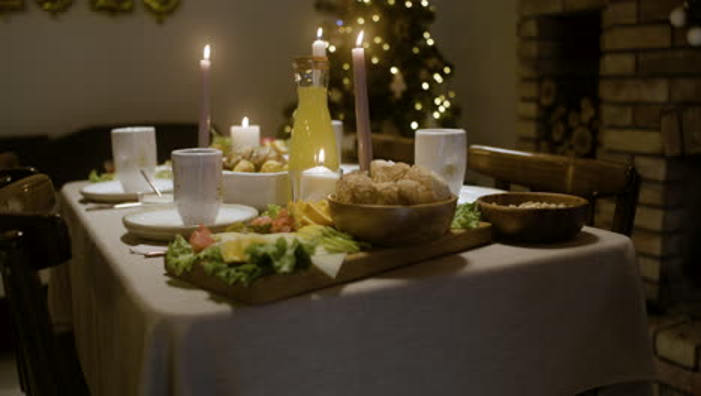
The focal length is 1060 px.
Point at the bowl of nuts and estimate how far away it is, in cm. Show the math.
Location: (533, 215)
Opposite edges: (480, 210), (586, 218)
Span in the image = √((586 - 480)² + (218 - 210)²) = 106 px
Real span ≈ 17.2 cm
Distance from the camera = focal length × real span / span in the image = 1060 × 17.2 / 106 = 172.0 cm
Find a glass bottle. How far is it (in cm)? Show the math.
Location: (312, 123)
Opposite edges: (297, 200), (313, 57)
Span in the image = √((313 - 297)² + (200 - 57)²) = 144 px
Real span ≈ 26.5 cm
Distance from the camera = focal length × real span / span in the image = 1060 × 26.5 / 144 = 195.1 cm
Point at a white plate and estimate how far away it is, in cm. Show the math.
Location: (174, 225)
Opposite edges: (125, 225), (256, 215)
Span in the image = √((256 - 125)² + (225 - 215)²) = 131 px
Real span ≈ 22.6 cm
Distance from the camera = focal length × real span / span in the image = 1060 × 22.6 / 131 = 182.9 cm
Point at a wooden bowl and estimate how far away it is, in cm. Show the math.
Location: (393, 221)
Opposite edges: (334, 221), (451, 221)
Span in the image = 451 - 334 = 117 px
Real span ≈ 17.3 cm
Distance from the camera = focal length × real span / span in the image = 1060 × 17.3 / 117 = 156.7 cm
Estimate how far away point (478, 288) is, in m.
1.562
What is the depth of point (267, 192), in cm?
198.7
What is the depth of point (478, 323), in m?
1.565
